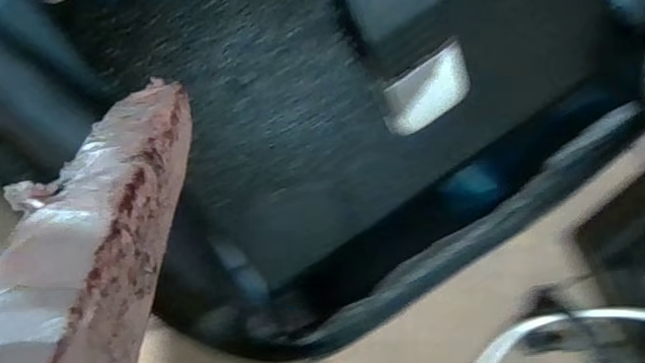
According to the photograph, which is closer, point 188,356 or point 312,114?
point 312,114

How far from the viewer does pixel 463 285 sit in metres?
0.535

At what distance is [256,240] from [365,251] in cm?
4.3

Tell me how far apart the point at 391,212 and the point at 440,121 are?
1.65 inches

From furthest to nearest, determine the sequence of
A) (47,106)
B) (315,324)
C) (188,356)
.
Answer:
(188,356) → (315,324) → (47,106)

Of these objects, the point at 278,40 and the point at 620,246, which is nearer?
the point at 278,40

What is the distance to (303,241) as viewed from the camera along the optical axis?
0.240 m

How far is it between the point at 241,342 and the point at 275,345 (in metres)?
0.013

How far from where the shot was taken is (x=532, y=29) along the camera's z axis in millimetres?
229

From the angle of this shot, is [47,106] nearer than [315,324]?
Yes

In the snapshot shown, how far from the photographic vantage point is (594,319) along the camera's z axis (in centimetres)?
59.6

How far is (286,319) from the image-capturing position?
0.242 metres

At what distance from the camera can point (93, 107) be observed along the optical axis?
0.601 ft

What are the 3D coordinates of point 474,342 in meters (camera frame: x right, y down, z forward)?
(0.134, 0.142, 0.575)

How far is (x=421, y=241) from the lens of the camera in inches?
9.73

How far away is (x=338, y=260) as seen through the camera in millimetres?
250

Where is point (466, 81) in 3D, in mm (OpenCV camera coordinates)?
(52, -36, 230)

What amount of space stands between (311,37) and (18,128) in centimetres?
8.5

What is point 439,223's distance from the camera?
0.817 ft

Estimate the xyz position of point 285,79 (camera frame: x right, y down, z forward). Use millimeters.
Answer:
(-11, -32, 205)

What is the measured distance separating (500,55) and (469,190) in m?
0.054

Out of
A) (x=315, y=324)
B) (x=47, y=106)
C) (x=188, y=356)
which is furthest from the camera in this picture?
(x=188, y=356)
